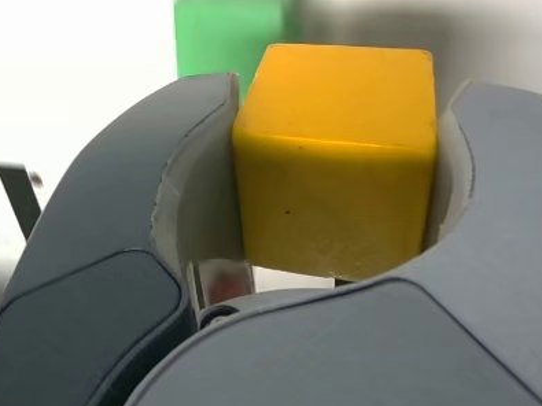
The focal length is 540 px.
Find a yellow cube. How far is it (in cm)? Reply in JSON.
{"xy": [334, 135], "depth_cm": 9.9}
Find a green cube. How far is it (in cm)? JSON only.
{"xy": [231, 17], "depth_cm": 18.2}
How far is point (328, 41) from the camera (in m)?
0.222
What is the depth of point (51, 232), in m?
0.079
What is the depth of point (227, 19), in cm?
18.3
